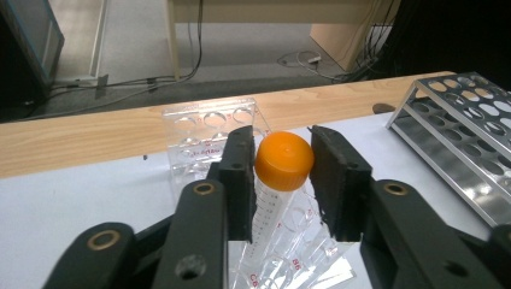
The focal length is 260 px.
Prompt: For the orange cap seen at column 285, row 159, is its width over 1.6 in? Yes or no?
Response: no

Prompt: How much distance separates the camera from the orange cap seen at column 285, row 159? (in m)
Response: 0.097 m

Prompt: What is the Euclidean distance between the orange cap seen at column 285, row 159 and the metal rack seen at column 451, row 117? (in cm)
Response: 27.7 cm

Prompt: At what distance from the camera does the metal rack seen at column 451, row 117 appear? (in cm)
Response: 28.3 cm

